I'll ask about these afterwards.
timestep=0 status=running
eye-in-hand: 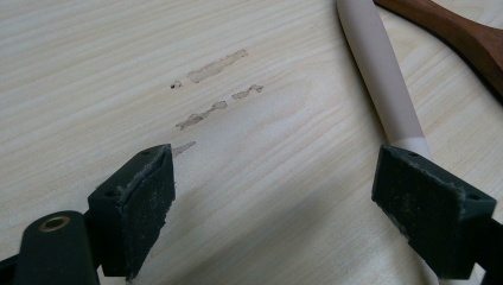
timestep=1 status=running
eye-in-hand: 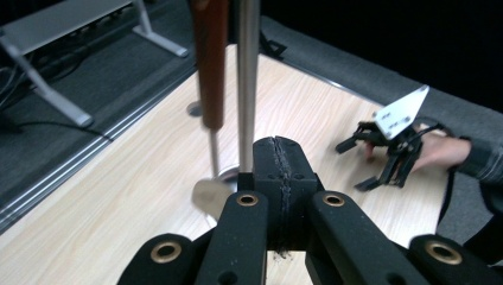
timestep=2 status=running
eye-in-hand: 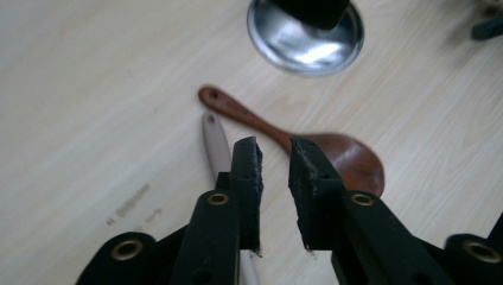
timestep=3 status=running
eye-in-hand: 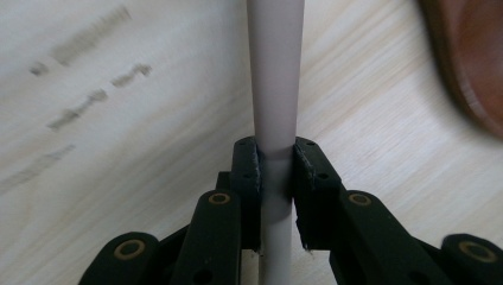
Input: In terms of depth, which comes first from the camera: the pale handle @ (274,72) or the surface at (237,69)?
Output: The pale handle @ (274,72)
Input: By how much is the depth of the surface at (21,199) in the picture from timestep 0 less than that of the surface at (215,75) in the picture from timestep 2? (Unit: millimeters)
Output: 182 millimeters
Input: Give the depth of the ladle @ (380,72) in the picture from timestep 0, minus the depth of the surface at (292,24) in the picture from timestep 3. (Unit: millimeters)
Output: 71 millimeters
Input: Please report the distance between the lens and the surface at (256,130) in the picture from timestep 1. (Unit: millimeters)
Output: 556 millimeters
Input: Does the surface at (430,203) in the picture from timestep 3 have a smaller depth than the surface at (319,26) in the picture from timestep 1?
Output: Yes
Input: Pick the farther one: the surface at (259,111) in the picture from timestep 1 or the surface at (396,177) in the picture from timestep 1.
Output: The surface at (259,111) in the picture from timestep 1
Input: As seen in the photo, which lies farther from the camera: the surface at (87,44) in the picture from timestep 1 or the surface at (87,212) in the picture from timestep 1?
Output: The surface at (87,44) in the picture from timestep 1
